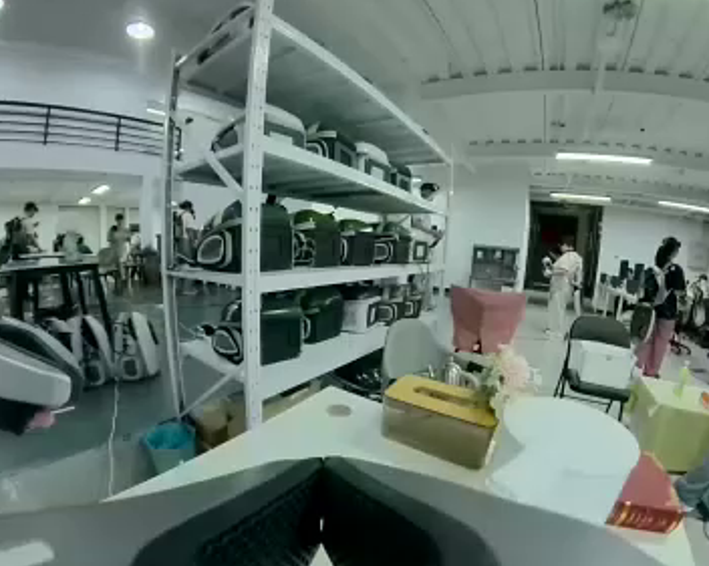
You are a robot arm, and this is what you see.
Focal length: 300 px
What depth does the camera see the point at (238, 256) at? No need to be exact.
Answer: Roughly 100 centimeters
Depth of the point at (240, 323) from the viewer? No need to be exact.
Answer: Roughly 109 centimeters
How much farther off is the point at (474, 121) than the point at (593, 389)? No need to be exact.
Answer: Roughly 222 centimeters
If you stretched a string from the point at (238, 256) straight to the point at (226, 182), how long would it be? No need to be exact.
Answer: Roughly 25 centimeters
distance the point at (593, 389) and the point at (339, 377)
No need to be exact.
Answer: Roughly 159 centimeters
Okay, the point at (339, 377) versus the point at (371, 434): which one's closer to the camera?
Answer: The point at (371, 434)
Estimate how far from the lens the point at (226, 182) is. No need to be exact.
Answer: Roughly 91 centimeters
